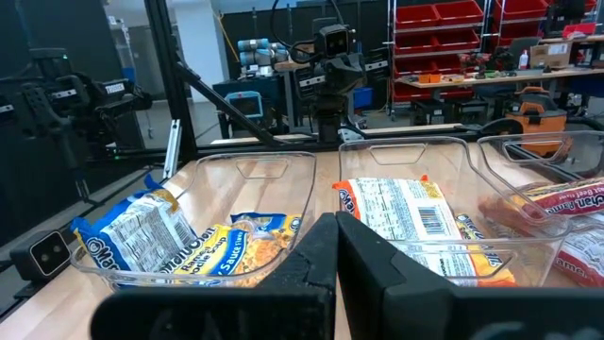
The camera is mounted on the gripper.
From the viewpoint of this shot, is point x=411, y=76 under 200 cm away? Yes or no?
no
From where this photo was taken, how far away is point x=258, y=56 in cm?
270
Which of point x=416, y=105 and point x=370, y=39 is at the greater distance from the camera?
point x=370, y=39
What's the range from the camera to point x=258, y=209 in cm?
50
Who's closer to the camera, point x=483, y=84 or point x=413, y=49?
point x=483, y=84
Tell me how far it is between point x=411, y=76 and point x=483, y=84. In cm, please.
70
